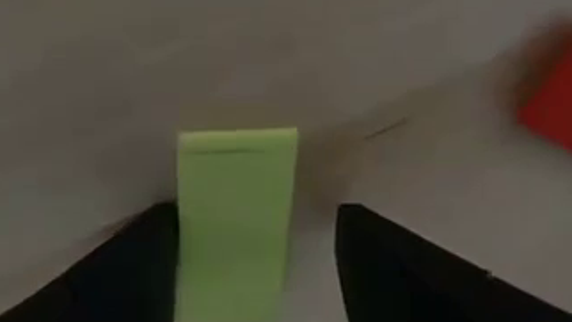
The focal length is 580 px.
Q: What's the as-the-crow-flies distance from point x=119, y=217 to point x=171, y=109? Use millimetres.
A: 25 millimeters
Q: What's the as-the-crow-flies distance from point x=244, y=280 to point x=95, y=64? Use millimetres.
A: 50 millimeters
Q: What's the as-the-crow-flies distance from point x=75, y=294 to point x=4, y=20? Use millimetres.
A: 47 millimeters
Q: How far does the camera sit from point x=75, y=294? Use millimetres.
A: 67 millimeters
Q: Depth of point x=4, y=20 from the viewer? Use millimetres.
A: 86 millimeters
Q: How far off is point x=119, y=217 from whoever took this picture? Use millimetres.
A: 110 millimeters
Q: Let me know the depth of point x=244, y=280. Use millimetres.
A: 113 millimeters
